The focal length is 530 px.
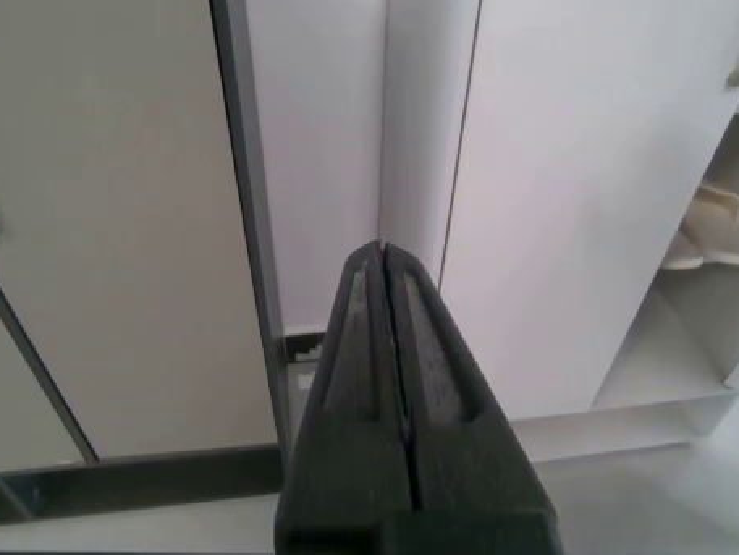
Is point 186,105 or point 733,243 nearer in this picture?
point 186,105

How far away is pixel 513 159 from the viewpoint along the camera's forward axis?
422mm

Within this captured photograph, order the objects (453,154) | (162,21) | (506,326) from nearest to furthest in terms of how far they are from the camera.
1. (162,21)
2. (453,154)
3. (506,326)

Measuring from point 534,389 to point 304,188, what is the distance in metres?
0.373

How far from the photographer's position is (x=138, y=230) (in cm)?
40.3

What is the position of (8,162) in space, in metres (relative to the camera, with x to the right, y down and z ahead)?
(-0.251, -0.080, 0.352)

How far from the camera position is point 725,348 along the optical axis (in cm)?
71.0

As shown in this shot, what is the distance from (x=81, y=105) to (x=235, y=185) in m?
0.114

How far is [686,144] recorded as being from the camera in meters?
0.441

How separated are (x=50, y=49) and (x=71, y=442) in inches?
16.60

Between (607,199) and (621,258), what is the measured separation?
0.076m

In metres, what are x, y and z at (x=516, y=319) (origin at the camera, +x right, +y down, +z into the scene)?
(0.148, 0.043, 0.544)

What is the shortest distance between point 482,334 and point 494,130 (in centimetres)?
22.6

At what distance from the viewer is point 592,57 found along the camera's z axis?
379 mm

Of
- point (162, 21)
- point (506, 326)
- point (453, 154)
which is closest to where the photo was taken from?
point (162, 21)

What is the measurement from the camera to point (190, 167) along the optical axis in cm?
37.8

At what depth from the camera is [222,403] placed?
0.554 m

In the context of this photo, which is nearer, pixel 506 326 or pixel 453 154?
pixel 453 154

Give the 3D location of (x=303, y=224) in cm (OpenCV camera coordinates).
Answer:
(-9.1, -7.2, 71.4)

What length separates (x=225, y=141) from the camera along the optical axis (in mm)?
371

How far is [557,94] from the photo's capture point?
0.392 m

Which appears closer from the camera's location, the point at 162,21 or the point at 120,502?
the point at 162,21

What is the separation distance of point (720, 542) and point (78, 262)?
81.4 centimetres
